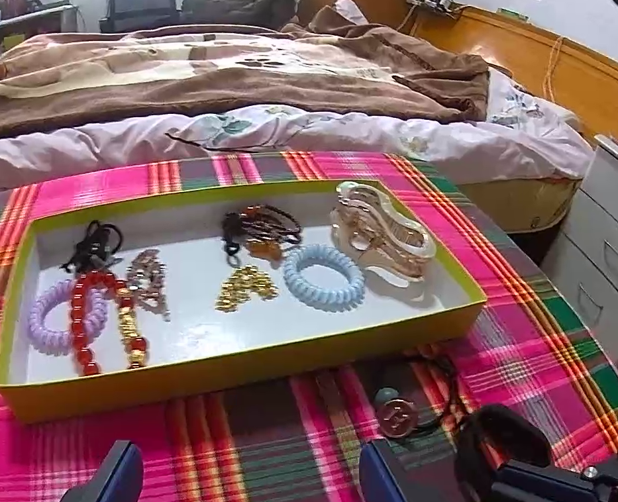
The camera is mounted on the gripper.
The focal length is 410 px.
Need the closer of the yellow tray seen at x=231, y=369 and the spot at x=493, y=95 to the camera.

The yellow tray seen at x=231, y=369.

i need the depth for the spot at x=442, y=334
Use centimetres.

24.4 cm.

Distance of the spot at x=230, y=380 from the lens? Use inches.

7.6 in.

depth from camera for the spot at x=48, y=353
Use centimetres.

19.2 cm.

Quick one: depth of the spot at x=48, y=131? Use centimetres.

58.5 cm.

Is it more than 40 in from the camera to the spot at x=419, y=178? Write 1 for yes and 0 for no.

0

